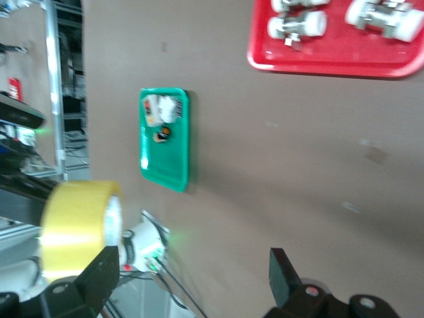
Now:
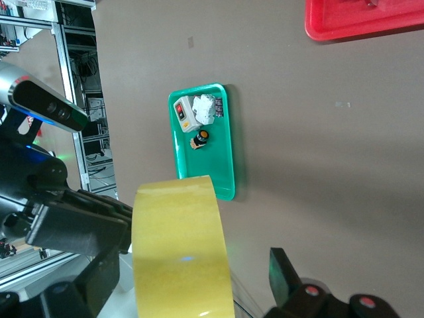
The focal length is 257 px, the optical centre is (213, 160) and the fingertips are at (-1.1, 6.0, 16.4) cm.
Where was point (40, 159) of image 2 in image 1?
[2, 151]
